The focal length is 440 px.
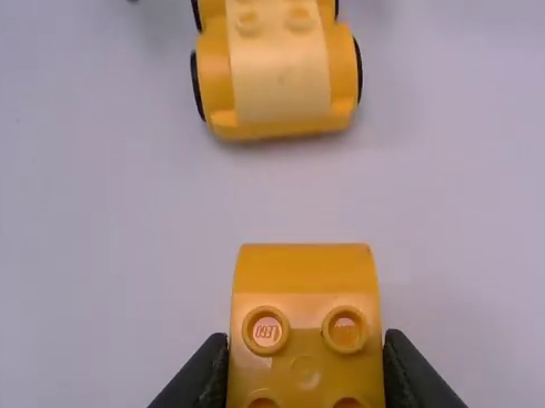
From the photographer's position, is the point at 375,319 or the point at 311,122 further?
the point at 311,122

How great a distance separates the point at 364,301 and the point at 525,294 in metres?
0.082

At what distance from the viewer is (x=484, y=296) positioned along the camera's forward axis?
0.454 feet

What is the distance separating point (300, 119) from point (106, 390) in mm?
105

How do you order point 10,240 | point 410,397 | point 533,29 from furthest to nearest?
point 533,29 → point 10,240 → point 410,397

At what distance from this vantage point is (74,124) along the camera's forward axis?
17.9 centimetres

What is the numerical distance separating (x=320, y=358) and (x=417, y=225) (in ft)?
0.271

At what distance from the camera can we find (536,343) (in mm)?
131

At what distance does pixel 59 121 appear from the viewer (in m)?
0.181

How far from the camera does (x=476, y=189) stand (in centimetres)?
15.6

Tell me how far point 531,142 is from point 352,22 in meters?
0.096

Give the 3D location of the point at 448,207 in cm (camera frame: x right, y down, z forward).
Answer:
(6.4, 0.1, 15.4)

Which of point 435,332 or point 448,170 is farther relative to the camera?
point 448,170

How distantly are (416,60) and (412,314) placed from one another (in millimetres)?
112

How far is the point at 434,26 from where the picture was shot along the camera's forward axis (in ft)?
0.645

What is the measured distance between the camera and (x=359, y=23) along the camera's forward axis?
0.199 meters

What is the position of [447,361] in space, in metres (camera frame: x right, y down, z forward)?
(0.054, 0.049, 0.130)

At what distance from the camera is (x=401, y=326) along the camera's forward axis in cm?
13.6

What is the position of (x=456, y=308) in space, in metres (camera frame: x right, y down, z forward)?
(0.060, 0.034, 0.137)

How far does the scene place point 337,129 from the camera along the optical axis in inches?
6.20

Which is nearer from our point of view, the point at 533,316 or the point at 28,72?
the point at 533,316

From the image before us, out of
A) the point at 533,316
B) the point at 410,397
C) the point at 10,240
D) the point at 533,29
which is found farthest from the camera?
the point at 533,29

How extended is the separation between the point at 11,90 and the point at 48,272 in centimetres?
8.7
